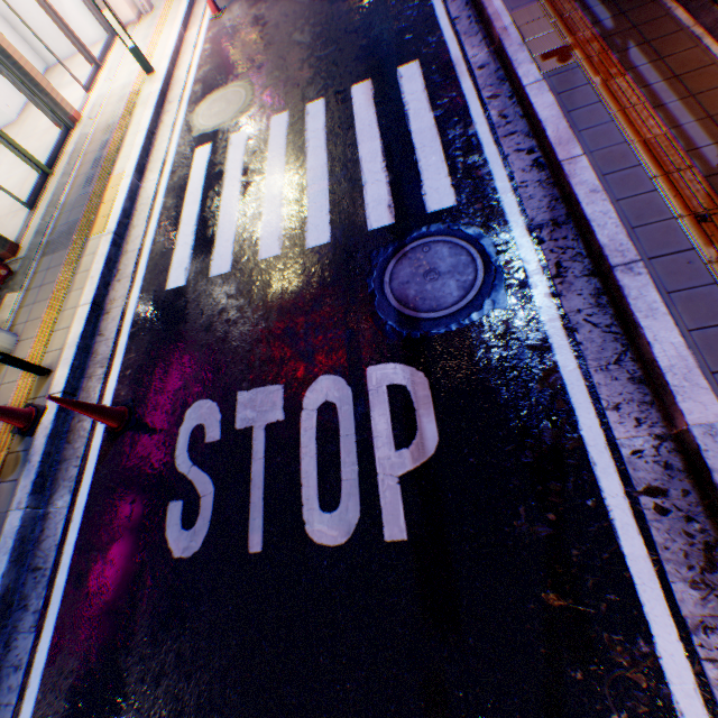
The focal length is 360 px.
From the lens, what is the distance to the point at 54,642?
3.43 meters

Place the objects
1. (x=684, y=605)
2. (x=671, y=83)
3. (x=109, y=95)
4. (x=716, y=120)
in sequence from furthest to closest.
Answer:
1. (x=109, y=95)
2. (x=671, y=83)
3. (x=716, y=120)
4. (x=684, y=605)

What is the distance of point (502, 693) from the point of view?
2328 millimetres

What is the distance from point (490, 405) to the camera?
3090mm

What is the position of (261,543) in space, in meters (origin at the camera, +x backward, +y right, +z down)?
(-3.21, -0.87, 1.65)

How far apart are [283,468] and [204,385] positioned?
1.49m

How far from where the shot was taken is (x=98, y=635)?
3.33 metres

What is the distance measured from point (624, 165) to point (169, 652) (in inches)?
237

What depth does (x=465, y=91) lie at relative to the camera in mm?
4895

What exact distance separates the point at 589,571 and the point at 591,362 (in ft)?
5.09

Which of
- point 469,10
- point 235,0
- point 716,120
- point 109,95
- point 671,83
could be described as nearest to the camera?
point 716,120

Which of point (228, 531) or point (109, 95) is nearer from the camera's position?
point (228, 531)

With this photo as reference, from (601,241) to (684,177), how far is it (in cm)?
93

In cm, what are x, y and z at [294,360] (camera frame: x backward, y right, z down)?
(-392, -70, 2)

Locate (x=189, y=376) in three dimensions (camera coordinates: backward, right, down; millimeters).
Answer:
(-4305, -2038, 209)

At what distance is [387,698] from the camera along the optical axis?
98.3 inches

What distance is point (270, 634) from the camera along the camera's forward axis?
9.47 feet

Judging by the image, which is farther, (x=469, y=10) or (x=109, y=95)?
(x=109, y=95)

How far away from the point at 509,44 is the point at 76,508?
25.4ft

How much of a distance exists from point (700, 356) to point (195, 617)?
4521 mm

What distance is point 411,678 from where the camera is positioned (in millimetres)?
2502

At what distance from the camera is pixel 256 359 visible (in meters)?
4.09

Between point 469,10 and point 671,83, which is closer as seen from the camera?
point 671,83
